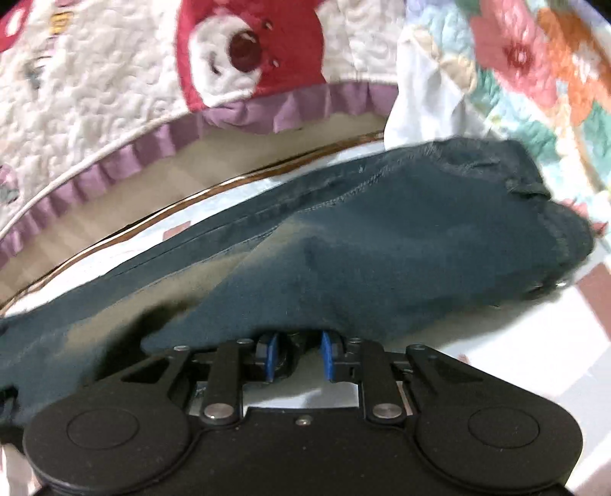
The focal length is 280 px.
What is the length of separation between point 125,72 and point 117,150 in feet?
0.344

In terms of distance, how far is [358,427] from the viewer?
53mm

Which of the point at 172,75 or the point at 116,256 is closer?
the point at 172,75

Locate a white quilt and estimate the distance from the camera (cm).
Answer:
[115, 95], 24.3 cm

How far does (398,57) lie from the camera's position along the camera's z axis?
0.852 ft

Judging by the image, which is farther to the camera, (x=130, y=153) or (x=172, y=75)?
(x=130, y=153)

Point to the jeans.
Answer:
[382, 248]

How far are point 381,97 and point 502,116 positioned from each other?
158mm

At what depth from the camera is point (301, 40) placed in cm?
24.5

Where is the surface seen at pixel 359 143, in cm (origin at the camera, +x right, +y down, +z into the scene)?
(7.5, -16.4, 36.0)

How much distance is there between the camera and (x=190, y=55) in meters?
0.219

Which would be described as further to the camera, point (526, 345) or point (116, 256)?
point (116, 256)

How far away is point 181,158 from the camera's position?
1.100ft

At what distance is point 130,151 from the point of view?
298 mm

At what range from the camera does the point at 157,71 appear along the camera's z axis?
0.241 meters

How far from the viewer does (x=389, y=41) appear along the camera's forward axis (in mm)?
254

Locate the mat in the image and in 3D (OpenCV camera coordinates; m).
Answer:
[516,343], at (0.147, 0.056, 0.152)

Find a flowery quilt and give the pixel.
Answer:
(535, 76)

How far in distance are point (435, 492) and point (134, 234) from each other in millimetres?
437

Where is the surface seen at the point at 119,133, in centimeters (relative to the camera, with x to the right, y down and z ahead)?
(-23.6, -16.6, 27.9)

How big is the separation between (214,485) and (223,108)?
1.001 feet
